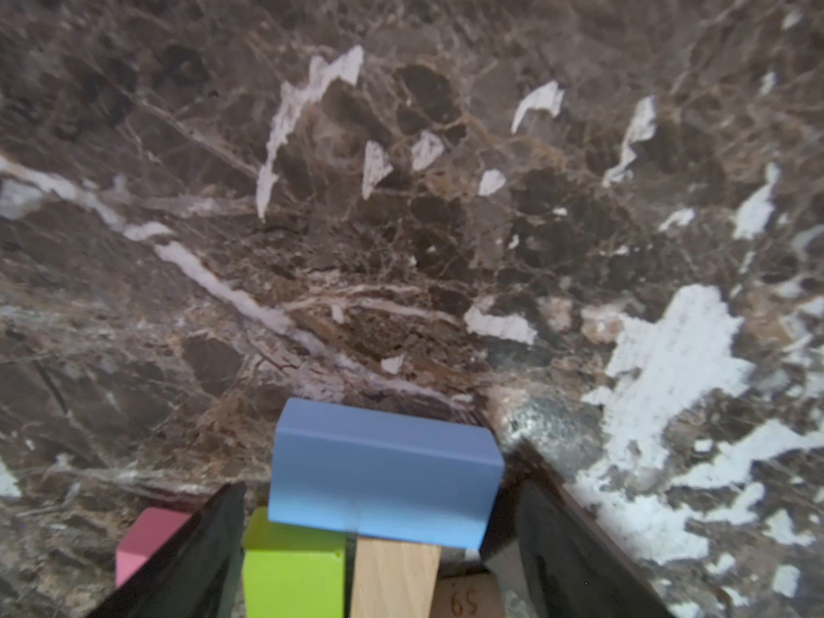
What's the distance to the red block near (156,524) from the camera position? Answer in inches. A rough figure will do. 4 in
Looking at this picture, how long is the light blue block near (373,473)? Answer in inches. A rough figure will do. 2 in
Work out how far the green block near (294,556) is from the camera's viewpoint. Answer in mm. 99 mm
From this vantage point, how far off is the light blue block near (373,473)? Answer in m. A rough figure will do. 0.09 m
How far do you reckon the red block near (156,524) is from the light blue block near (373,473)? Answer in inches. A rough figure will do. 3 in
